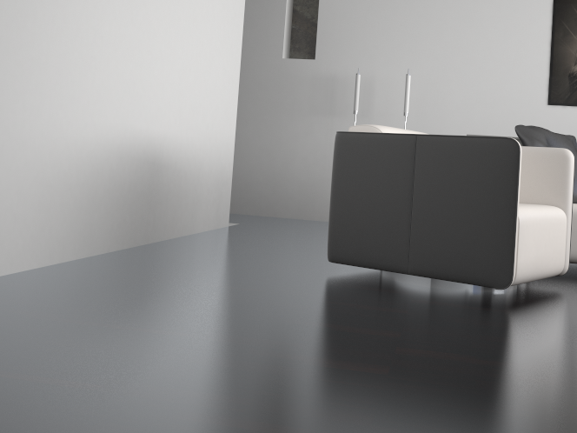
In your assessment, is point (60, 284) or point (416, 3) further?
point (416, 3)

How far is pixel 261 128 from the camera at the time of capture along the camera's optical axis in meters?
7.12

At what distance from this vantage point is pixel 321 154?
7021 mm

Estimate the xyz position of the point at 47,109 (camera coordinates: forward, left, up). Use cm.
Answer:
(305, 97, 43)

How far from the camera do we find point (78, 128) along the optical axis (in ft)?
10.9

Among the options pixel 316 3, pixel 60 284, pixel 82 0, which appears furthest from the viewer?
pixel 316 3

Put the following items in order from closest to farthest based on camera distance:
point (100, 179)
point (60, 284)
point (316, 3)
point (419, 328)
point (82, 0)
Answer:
point (419, 328)
point (60, 284)
point (82, 0)
point (100, 179)
point (316, 3)

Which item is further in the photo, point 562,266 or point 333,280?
point 562,266

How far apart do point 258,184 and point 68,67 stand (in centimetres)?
405

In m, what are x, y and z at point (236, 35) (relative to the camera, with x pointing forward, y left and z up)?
(5.53, 0.38, 1.33)

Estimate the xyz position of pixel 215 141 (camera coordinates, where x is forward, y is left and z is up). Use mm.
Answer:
(5274, 503, 521)

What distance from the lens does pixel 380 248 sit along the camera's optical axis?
11.3ft

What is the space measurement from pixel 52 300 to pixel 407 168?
1612 mm

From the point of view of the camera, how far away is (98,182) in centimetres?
357

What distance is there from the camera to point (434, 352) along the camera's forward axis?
215cm

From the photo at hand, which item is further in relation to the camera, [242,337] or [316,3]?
[316,3]

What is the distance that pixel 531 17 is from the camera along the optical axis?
6573 millimetres

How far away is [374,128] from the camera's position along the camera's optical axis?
352cm

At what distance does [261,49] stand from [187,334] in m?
5.28

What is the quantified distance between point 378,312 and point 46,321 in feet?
3.64

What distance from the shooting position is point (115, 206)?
12.4 feet

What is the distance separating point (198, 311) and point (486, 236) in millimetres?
1297

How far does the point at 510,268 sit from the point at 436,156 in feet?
1.81
